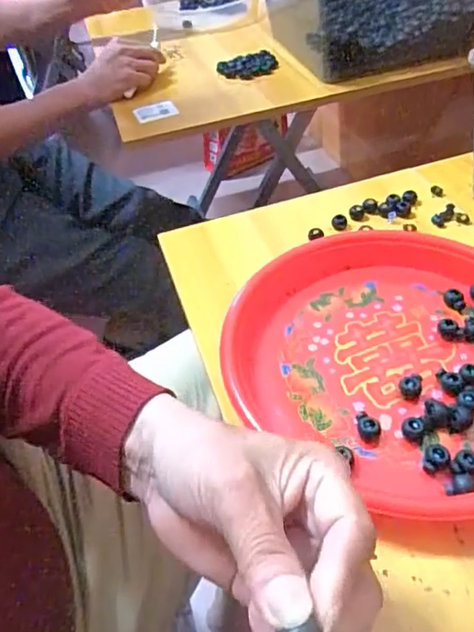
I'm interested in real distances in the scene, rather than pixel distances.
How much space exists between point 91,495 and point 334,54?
2.365 feet

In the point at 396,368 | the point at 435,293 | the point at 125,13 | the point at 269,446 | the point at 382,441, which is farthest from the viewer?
the point at 125,13

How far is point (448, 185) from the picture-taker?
22.19 inches

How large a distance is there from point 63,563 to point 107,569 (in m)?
0.032

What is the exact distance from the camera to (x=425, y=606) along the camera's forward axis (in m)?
0.310

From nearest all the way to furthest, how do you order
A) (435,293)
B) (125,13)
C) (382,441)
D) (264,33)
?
1. (382,441)
2. (435,293)
3. (264,33)
4. (125,13)

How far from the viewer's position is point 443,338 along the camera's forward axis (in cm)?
42.5

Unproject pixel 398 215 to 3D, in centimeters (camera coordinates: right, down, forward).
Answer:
(16.3, -10.1, 53.5)

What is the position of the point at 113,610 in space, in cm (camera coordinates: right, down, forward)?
(-8.4, 19.9, 38.8)

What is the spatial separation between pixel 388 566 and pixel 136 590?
0.602ft

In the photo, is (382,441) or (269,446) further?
(382,441)

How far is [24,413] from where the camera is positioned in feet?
1.096

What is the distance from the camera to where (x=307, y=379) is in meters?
0.412

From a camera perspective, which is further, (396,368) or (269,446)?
(396,368)

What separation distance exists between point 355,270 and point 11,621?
1.204ft

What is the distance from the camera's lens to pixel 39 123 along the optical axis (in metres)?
0.830

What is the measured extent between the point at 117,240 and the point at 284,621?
0.770 meters

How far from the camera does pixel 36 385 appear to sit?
0.335 meters

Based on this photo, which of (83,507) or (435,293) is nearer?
(83,507)

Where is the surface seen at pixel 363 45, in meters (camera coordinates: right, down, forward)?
(0.194, -0.412, 0.787)

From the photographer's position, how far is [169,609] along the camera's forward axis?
1.359ft

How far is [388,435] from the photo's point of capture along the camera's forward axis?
14.69 inches

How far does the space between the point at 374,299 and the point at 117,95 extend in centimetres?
53.7
